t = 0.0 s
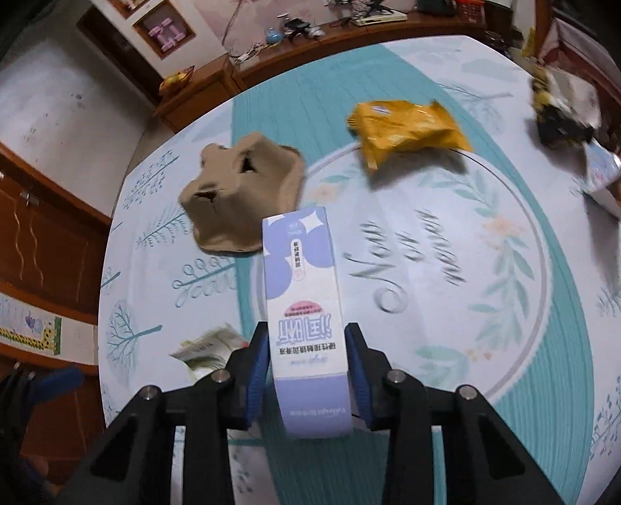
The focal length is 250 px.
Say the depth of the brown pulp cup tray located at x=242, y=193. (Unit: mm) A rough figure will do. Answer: About 146 mm.
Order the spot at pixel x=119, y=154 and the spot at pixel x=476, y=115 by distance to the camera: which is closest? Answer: The spot at pixel x=476, y=115.
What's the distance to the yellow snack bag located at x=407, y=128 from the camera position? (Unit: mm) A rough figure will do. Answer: About 138 mm.
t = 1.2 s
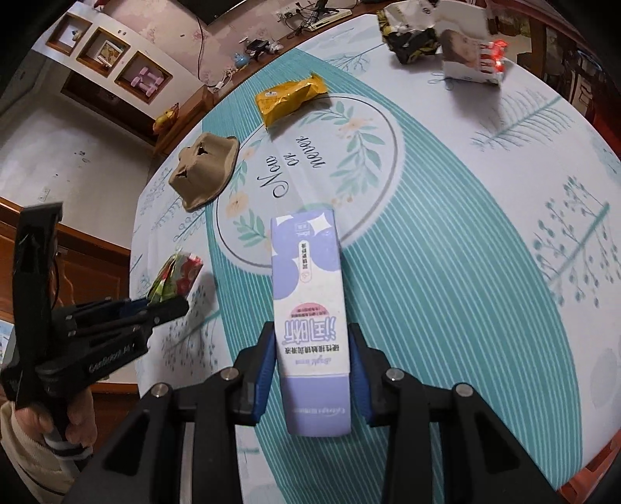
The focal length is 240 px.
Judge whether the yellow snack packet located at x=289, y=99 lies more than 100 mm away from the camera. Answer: Yes.
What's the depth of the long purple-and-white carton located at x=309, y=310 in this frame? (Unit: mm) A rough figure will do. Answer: About 104 mm.
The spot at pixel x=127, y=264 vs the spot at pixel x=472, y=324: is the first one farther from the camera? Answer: Yes.
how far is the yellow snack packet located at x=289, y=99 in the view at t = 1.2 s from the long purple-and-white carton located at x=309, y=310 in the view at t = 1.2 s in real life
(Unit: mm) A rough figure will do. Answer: About 212 mm.
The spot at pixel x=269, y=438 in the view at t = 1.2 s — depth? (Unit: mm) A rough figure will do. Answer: About 143 mm.
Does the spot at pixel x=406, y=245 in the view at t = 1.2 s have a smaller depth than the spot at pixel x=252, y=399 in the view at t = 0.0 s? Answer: No.
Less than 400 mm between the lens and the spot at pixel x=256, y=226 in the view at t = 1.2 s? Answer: Yes.
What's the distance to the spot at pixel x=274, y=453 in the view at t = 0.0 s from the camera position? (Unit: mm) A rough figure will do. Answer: About 113 mm.
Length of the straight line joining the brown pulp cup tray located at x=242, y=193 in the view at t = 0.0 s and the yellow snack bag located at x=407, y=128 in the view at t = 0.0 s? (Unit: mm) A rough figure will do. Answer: About 115 mm.
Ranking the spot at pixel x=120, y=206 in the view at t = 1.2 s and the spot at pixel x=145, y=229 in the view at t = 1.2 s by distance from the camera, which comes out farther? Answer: The spot at pixel x=120, y=206 in the view at t = 1.2 s.
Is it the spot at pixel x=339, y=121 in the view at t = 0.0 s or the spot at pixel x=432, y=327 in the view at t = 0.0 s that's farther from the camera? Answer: The spot at pixel x=339, y=121 in the view at t = 0.0 s.
